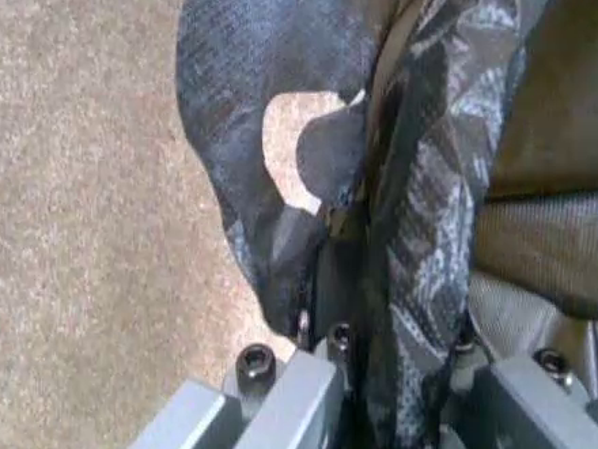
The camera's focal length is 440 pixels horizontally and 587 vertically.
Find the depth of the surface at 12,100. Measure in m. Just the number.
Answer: 0.379
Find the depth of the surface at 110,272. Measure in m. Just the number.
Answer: 0.433
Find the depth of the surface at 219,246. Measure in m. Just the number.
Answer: 0.527
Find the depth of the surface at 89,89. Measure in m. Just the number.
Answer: 0.423
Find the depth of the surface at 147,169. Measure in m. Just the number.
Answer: 0.464
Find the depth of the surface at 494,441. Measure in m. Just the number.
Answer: 0.081
